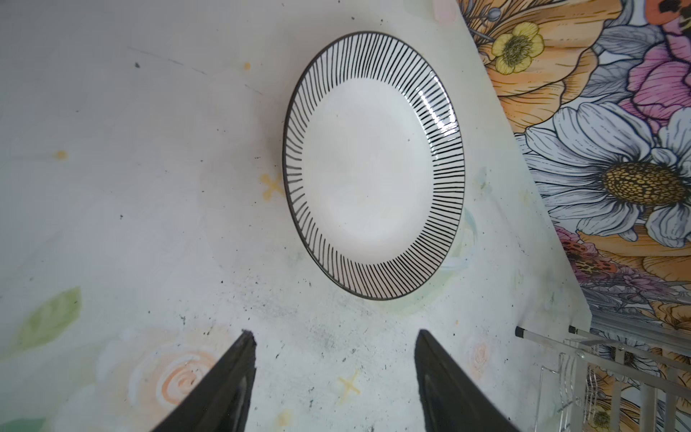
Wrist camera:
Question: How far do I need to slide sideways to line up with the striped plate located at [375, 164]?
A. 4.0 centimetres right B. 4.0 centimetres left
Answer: A

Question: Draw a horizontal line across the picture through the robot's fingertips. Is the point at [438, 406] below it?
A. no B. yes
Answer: B

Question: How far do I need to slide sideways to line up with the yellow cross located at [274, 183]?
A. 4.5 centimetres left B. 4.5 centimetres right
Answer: A

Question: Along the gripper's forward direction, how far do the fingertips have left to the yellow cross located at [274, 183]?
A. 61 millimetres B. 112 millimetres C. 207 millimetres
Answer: B

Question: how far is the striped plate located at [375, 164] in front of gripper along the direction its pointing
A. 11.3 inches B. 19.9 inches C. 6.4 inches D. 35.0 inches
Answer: C

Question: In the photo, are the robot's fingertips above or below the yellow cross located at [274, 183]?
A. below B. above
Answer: A

